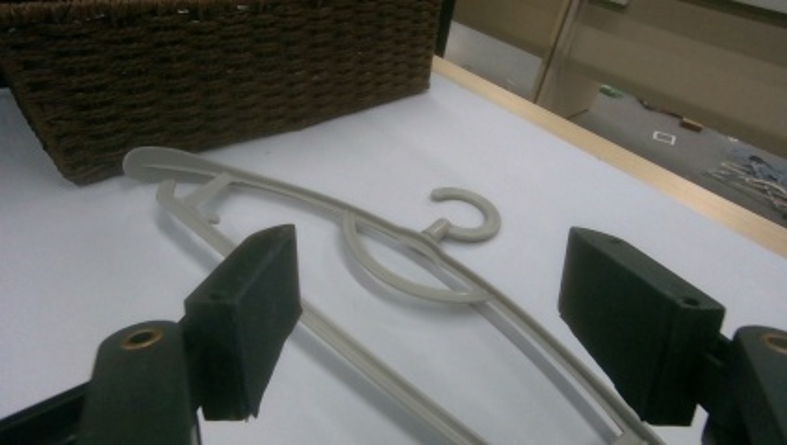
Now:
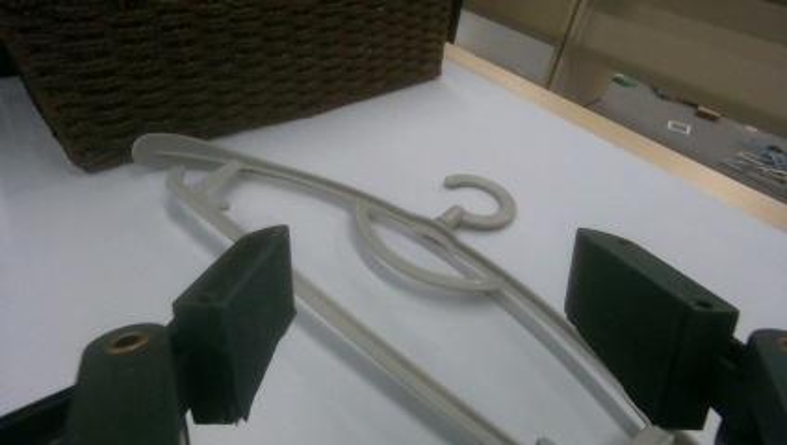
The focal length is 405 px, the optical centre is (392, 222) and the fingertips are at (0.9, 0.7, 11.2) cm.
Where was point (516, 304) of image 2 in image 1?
[499, 316]
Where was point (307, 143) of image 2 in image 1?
[296, 157]
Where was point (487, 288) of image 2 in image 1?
[471, 300]
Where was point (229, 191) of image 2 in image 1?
[219, 205]
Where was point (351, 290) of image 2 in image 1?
[339, 302]
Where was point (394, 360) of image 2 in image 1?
[380, 372]
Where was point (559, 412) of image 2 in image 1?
[540, 421]
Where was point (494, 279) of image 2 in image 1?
[479, 291]
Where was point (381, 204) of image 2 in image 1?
[368, 217]
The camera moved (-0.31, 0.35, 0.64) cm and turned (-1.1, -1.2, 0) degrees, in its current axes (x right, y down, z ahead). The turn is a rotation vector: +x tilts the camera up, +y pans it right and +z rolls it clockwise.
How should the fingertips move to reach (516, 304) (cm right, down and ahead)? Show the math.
In image 1: (499, 316)
Lens distortion: small
Without the rotation = (499, 316) rotated by (1.1, 1.2, 0) degrees = (508, 308)
Shift in x = 508 - 516 = -8 px, too small to triangulate
Estimated depth ~ 24.7 cm
Right of the camera = (x - centre x) * depth / focal length = (516 - 392) * 24.7 / 405 = 7.6 cm
Down from the camera = (y - centre y) * depth / focal length = (304 - 222) * 24.7 / 405 = 5.0 cm
From the fingertips = (right, down, depth) - fingertips = (7.6, 5.0, 24.7) - (0.9, 0.7, 11.2) = (6.7, 4.3, 13.5) cm
Between the fingers? no
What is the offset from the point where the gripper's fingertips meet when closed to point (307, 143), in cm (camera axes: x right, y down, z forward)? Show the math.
In image 1: (296, 157)
Lens distortion: small
Without the rotation = (296, 157) rotated by (1.1, 1.2, 0) degrees = (305, 149)
Shift in y = 149 - 143 = 6 px, too small to triangulate
Estimated depth ~ 35.6 cm
Right of the camera = (x - centre x) * depth / focal length = (307 - 392) * 35.6 / 405 = -7.5 cm
Down from the camera = (y - centre y) * depth / focal length = (143 - 222) * 35.6 / 405 = -6.9 cm
From the fingertips = (right, down, depth) - fingertips = (-7.5, -6.9, 35.6) - (0.9, 0.7, 11.2) = (-8.4, -7.6, 24.4) cm
Between the fingers? no
